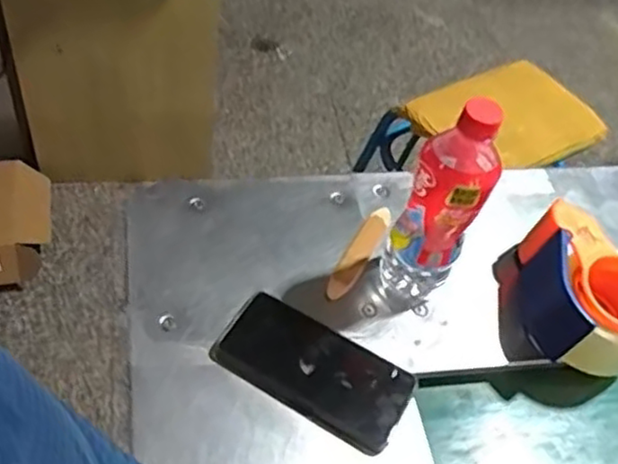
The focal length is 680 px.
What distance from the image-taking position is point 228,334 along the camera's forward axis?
59.2 centimetres

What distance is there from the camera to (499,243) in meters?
0.726

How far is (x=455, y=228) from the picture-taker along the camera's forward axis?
1.870 ft

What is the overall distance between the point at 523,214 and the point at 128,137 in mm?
1114

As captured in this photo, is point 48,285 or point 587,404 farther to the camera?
point 48,285

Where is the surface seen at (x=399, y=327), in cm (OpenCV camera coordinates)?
(8.4, 9.0, 64.0)

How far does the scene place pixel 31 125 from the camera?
1.490 metres

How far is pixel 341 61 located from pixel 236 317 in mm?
1543

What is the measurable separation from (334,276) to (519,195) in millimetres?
250

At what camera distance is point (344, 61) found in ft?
6.644

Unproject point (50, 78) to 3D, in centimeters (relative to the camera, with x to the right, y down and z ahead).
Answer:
(-53.7, -31.9, 137.7)

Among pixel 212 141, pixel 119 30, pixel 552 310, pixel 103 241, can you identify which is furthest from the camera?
pixel 212 141

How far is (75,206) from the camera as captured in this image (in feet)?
4.997

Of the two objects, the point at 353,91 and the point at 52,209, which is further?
the point at 353,91

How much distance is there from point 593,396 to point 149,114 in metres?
1.209

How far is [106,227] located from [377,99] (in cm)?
87.9

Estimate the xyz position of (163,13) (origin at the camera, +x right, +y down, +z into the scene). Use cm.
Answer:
(-28.6, -42.9, 131.6)

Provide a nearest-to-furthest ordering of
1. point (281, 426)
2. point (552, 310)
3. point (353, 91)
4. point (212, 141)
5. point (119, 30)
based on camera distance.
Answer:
1. point (281, 426)
2. point (552, 310)
3. point (119, 30)
4. point (212, 141)
5. point (353, 91)

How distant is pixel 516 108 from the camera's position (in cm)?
117.9

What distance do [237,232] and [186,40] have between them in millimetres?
861

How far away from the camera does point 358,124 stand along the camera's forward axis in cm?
190.3

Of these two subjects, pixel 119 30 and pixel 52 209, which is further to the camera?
pixel 52 209

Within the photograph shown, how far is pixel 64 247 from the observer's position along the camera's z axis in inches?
56.91
